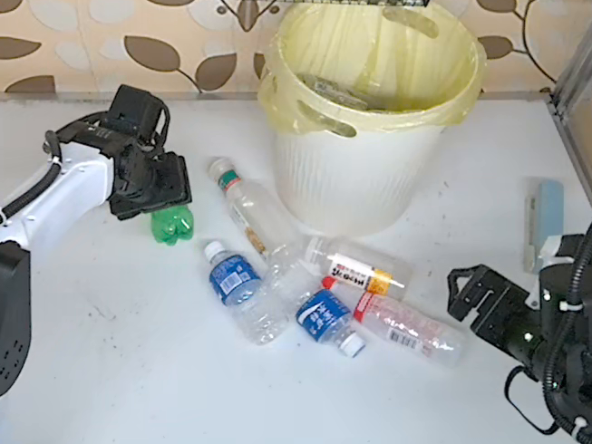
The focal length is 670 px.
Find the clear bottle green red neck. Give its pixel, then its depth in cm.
(274, 235), 103.5 cm
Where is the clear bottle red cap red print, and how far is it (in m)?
(405, 327), 0.881 m
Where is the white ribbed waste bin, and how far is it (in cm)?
(376, 182), 91.1 cm
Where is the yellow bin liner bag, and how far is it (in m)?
(366, 68), 1.053 m
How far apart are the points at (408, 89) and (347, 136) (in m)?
0.25
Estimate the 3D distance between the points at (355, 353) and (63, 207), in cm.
48.0
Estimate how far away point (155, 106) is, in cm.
79.4
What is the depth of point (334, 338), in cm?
89.4
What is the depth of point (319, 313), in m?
0.89
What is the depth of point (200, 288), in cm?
97.6
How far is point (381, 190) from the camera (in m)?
0.93
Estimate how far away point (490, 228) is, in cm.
105.4
